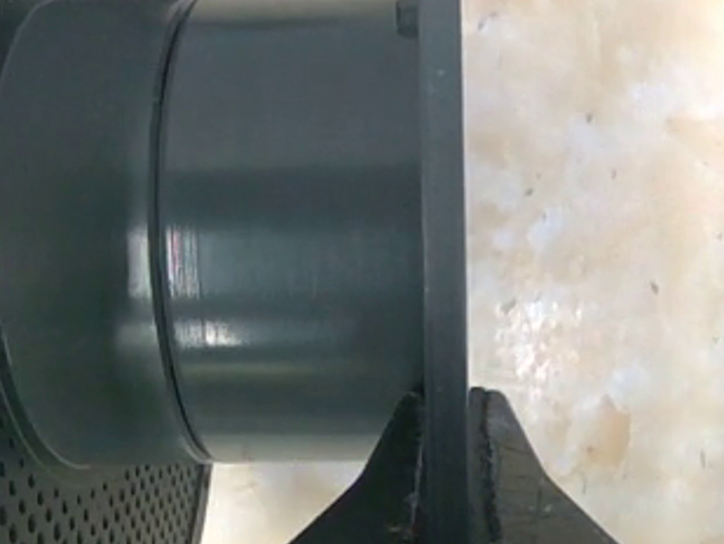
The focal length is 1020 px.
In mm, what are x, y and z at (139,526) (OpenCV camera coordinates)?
(-44, 51, 206)

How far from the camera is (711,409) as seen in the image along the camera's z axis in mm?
302

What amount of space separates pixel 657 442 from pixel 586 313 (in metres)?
0.046

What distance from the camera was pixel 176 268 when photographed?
156 mm

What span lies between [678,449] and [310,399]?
0.585 feet

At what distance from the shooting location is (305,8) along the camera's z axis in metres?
0.165

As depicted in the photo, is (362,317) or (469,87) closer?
(362,317)

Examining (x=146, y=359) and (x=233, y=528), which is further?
(x=233, y=528)

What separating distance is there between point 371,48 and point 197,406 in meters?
0.063

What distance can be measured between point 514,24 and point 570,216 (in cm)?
5.8

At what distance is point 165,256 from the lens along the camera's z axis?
0.157m

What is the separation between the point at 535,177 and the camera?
0.294 m

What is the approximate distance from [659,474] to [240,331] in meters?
0.188

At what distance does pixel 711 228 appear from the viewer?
30.1 cm

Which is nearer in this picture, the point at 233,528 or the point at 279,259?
the point at 279,259

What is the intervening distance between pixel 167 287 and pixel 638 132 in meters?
0.185

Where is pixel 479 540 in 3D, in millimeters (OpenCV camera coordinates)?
(11, 25, 92)

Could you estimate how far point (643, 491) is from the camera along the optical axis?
0.300 meters

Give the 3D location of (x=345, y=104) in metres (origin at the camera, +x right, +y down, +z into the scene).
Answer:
(-0.002, -0.025, 0.153)

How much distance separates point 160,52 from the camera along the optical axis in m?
0.163

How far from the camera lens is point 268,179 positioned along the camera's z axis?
153 millimetres
